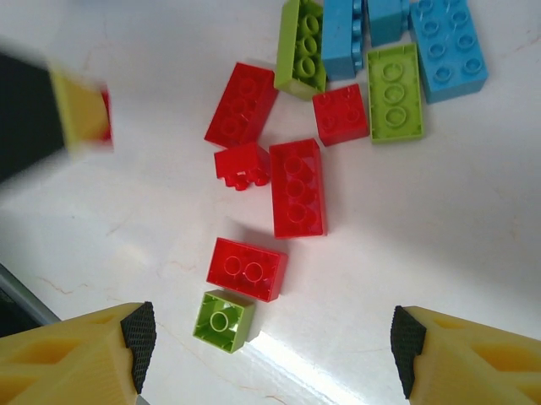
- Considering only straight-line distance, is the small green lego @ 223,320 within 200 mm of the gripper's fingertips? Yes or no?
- Yes
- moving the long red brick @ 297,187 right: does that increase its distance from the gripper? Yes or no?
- Yes
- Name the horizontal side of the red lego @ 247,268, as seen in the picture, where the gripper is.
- Right
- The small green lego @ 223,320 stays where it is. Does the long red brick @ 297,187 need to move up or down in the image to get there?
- Down
